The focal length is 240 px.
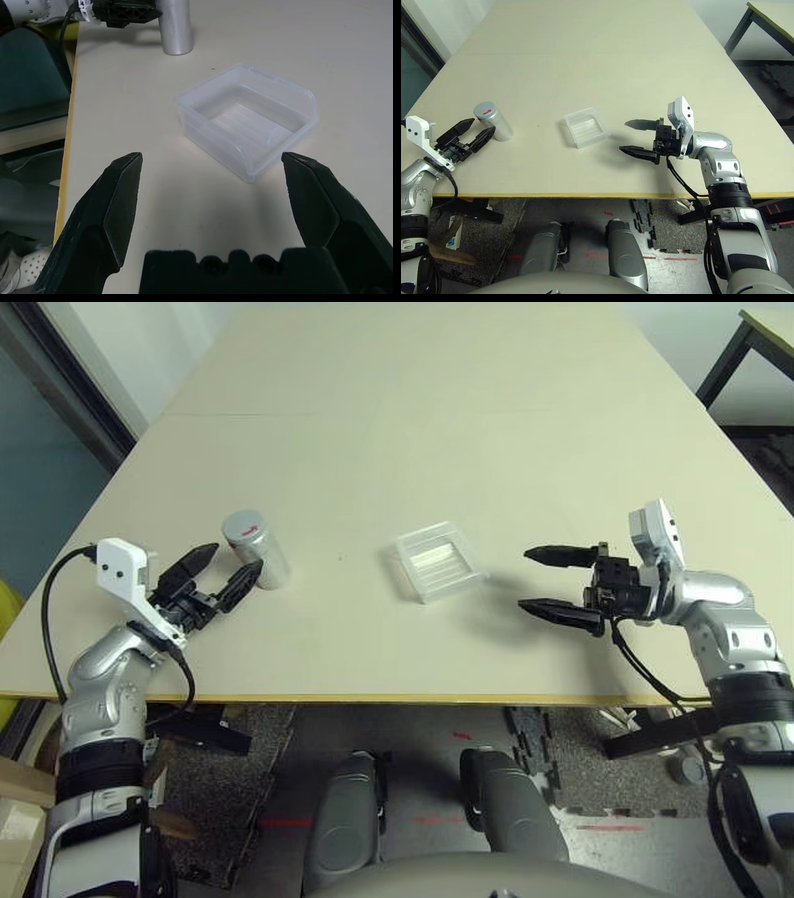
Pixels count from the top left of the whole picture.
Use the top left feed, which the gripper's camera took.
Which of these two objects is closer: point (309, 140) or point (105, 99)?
point (309, 140)

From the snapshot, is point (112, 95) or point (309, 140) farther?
point (112, 95)

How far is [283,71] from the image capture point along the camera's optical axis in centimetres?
32.4

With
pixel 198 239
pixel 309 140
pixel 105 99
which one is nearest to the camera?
pixel 198 239

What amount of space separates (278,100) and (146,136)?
14.6 centimetres

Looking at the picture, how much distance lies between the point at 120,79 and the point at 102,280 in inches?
12.36

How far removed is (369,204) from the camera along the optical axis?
0.562 feet

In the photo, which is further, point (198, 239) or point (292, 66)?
point (292, 66)

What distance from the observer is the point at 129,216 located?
10.0 centimetres

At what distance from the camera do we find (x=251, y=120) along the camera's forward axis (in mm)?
261

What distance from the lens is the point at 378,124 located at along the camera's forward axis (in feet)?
0.758

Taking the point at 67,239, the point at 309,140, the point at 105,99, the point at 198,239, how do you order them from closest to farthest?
the point at 67,239, the point at 198,239, the point at 309,140, the point at 105,99

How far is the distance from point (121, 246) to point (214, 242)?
0.295 ft

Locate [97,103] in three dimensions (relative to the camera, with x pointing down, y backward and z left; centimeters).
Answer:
(-5.5, -30.5, 11.9)

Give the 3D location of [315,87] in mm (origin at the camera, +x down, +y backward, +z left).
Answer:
(-72, -288, -148)

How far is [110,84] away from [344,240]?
334mm

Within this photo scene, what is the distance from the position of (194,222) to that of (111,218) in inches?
4.05

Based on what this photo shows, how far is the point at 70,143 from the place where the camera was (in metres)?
0.252

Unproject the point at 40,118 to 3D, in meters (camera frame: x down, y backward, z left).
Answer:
(-0.175, -1.485, 0.932)

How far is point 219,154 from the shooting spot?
217 millimetres

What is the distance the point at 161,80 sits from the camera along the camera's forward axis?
1.107 feet

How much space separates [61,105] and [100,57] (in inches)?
54.27

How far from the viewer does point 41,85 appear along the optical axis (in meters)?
1.510
